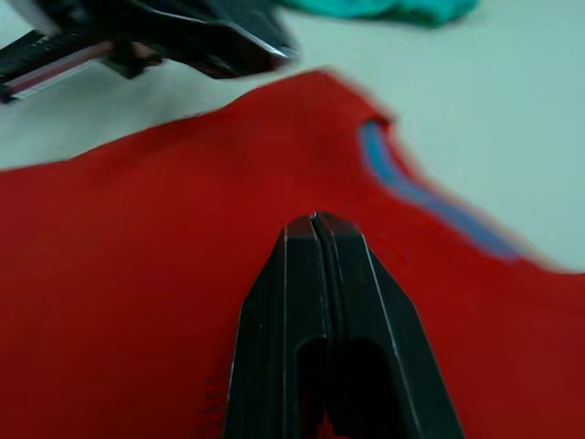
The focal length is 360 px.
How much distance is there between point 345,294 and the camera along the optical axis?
6.1 centimetres

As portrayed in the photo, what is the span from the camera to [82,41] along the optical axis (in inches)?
5.11

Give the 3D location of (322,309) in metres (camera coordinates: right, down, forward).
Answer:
(0.005, 0.015, 0.058)

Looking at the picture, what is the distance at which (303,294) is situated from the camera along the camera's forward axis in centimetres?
6.0

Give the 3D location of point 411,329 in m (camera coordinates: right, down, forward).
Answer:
(0.019, 0.018, 0.057)

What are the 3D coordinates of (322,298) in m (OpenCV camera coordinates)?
(0.005, 0.014, 0.060)

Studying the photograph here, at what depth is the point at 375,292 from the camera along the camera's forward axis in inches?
2.44

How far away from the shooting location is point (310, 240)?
0.071 metres

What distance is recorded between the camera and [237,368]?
2.11 inches

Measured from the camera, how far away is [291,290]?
0.061m

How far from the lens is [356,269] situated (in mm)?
65

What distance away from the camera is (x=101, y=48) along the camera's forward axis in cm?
13.2
